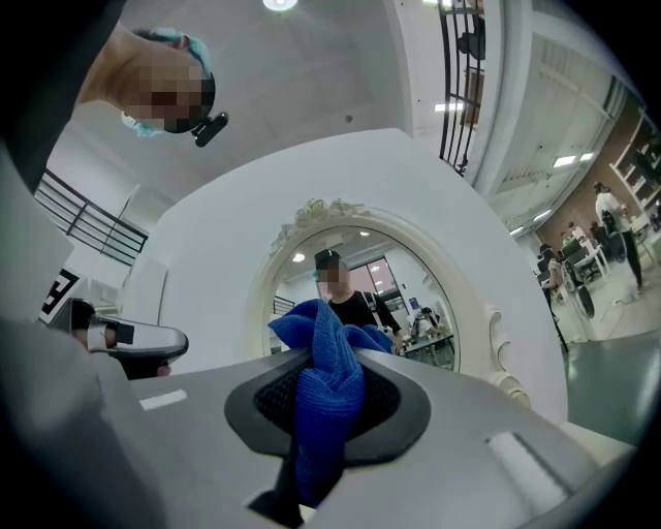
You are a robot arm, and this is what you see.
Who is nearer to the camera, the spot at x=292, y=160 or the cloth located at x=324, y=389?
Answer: the cloth located at x=324, y=389
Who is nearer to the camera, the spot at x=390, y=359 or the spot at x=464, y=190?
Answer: the spot at x=390, y=359
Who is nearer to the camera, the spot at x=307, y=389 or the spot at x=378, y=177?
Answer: the spot at x=307, y=389
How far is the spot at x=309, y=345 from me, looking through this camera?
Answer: about 10.0 cm
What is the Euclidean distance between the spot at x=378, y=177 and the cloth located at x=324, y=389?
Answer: about 57.9 cm
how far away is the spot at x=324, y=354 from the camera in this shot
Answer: about 8.2 cm
